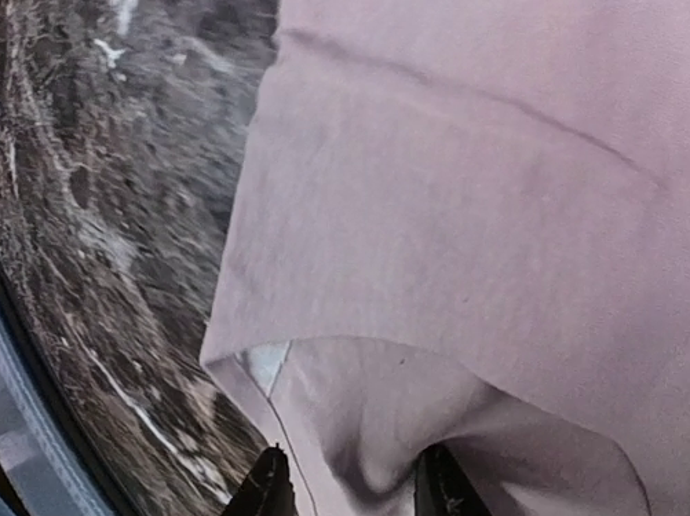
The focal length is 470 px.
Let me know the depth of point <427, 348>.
3.3 inches
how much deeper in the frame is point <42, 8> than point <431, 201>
2.6 inches
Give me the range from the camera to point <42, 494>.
14.5 inches
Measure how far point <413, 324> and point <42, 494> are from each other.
19.1 inches
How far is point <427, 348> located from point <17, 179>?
8.2 inches
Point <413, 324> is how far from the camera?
3.3 inches
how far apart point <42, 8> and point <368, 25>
6.0 inches
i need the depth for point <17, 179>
7.3 inches
